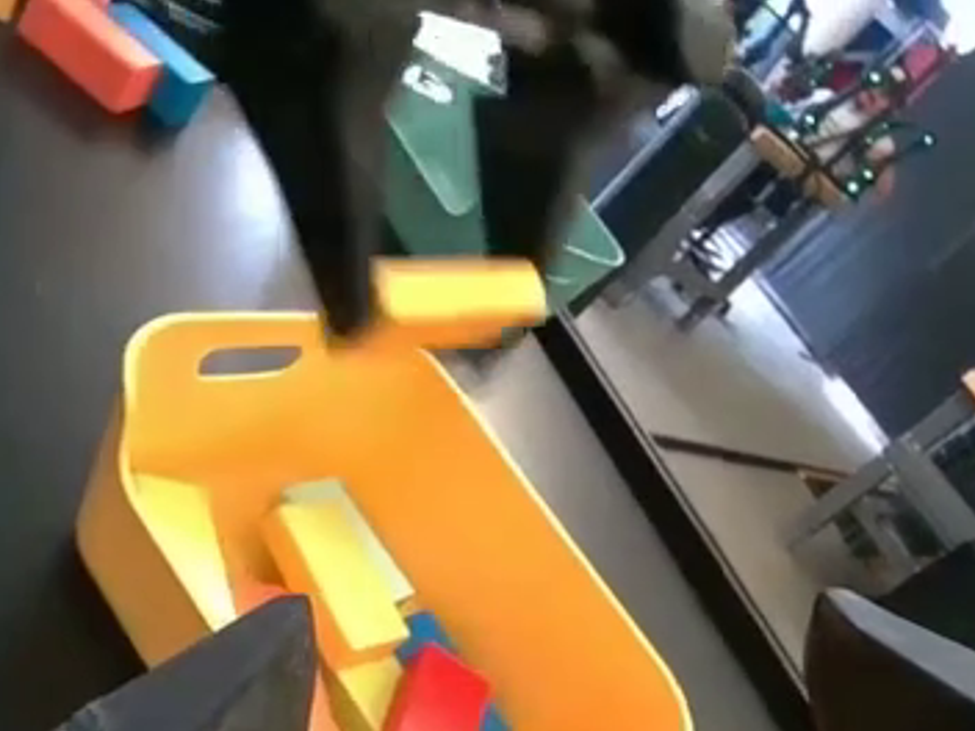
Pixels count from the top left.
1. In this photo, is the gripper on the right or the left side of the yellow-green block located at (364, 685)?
right
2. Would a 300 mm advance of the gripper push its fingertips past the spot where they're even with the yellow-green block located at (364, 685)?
Yes.
